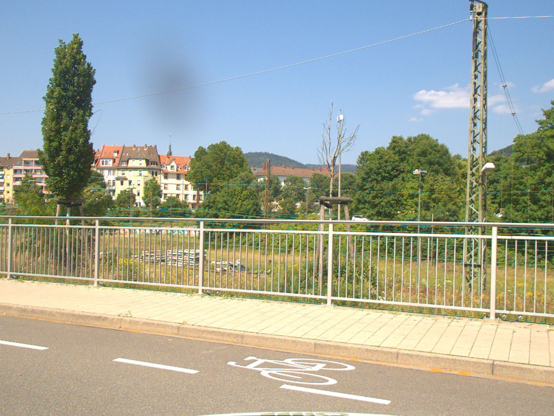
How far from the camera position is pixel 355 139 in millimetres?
10926

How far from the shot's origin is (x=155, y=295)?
9.99 metres

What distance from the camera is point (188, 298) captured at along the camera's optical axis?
9605 mm

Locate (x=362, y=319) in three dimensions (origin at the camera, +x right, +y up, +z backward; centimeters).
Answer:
(120, -150, -788)

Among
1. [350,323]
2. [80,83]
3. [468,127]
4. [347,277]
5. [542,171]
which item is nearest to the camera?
[350,323]

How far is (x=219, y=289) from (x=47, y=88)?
24.0ft

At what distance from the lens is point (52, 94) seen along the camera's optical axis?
1374 cm

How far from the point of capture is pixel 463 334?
696 centimetres

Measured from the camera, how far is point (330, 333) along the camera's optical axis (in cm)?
699

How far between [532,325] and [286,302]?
371 cm

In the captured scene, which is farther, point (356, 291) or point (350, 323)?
point (356, 291)

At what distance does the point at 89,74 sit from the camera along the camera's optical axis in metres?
13.9

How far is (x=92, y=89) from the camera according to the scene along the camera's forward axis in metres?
14.0

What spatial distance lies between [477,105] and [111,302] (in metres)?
17.7

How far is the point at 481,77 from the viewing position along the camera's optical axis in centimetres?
2178

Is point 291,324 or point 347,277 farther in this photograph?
point 347,277

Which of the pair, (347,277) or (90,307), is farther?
(347,277)

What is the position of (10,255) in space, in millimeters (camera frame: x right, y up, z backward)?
(-5734, -972, -12000)

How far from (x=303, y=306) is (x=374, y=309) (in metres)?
1.10

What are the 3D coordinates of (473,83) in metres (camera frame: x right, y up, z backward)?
(7.72, 4.66, -22.02)

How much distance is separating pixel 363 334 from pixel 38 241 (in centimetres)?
783

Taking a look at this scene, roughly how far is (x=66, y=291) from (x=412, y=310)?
6295 millimetres

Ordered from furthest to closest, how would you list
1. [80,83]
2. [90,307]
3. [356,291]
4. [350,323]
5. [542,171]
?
[542,171], [80,83], [356,291], [90,307], [350,323]
